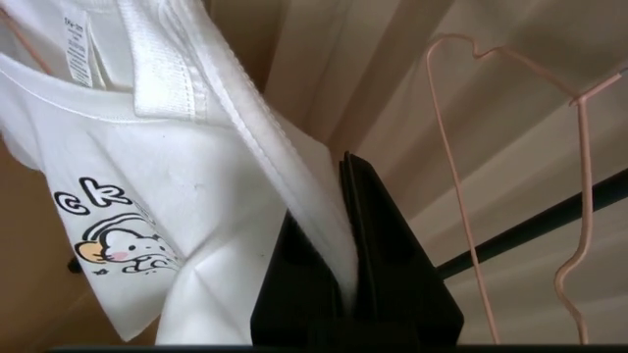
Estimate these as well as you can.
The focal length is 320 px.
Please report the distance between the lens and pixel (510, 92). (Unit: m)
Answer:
About 0.474 metres
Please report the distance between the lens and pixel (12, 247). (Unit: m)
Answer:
About 0.991 metres
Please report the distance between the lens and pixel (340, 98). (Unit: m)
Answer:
About 0.653 metres
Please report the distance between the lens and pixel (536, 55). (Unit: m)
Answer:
About 0.430 metres
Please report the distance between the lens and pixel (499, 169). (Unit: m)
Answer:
About 0.565 metres
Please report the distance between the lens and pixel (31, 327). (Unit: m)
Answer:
About 0.906 metres
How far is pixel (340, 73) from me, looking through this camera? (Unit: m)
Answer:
About 0.614 metres
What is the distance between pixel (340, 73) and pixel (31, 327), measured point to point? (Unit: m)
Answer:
About 1.134 metres
